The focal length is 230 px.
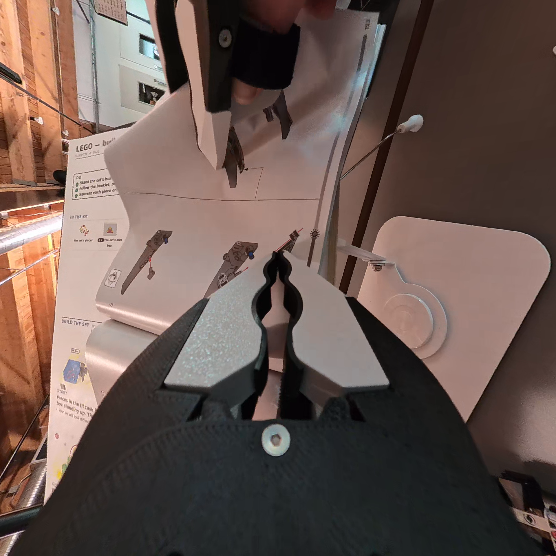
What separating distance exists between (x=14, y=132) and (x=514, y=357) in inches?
242.98

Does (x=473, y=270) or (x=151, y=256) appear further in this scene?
(x=473, y=270)

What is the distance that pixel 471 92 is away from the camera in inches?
9.01

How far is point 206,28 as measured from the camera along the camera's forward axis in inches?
3.67

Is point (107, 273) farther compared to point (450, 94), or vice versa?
point (450, 94)

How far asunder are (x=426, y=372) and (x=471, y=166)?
0.26 metres

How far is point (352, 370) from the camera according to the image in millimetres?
68

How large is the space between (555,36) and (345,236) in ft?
0.84

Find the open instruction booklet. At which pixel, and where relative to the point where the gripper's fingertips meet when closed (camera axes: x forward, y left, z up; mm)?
(195, 216), offset (35, 66, 34)

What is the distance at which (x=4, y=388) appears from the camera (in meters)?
3.82

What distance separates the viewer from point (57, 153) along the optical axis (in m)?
4.85

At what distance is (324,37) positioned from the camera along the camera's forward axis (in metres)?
0.15

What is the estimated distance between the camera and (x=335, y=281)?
40.0cm

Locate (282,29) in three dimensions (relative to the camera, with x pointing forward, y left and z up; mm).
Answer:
(126, -2, 135)

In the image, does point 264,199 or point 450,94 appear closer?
point 264,199

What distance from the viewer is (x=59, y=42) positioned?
15.450 ft

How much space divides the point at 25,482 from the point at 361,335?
22.305ft

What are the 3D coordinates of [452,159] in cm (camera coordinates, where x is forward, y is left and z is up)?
(24.2, -18.1, 12.4)
